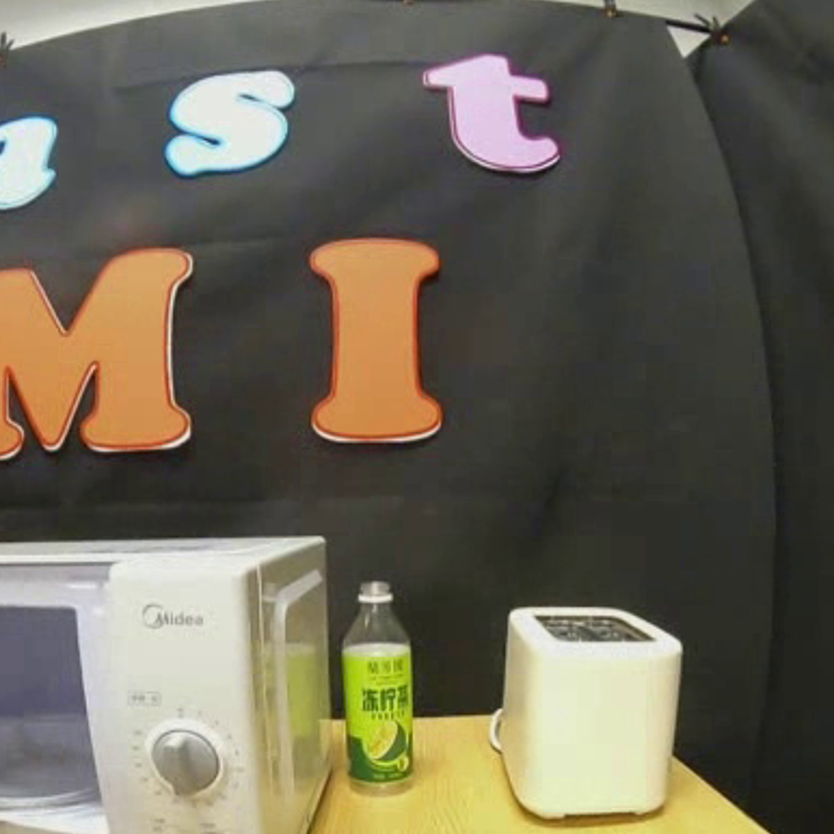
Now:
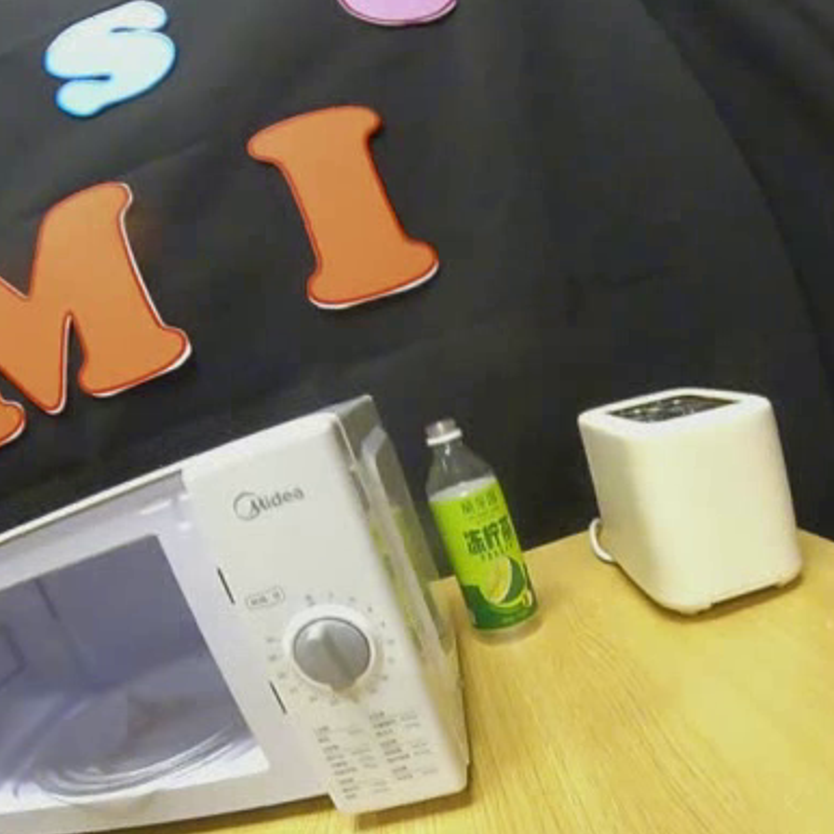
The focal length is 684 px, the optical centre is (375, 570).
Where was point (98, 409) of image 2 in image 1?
[89, 460]
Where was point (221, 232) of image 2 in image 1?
[256, 333]
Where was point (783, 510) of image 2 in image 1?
[661, 748]
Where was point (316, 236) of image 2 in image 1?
[338, 364]
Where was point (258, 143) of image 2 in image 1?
[321, 255]
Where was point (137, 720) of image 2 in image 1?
[16, 753]
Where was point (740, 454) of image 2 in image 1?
[637, 688]
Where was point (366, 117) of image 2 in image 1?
[428, 258]
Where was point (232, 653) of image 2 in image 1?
[105, 731]
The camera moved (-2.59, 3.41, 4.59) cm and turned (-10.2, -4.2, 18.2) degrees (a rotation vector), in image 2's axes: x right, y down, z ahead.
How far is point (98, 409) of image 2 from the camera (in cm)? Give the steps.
Same point in image 1: (89, 460)
Lens distortion: too large to triangulate
Depth by eye ≈ 79.0 cm
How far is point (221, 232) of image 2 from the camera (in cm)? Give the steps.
Same point in image 1: (256, 333)
Lens distortion: too large to triangulate
Depth by eye ≈ 72.0 cm
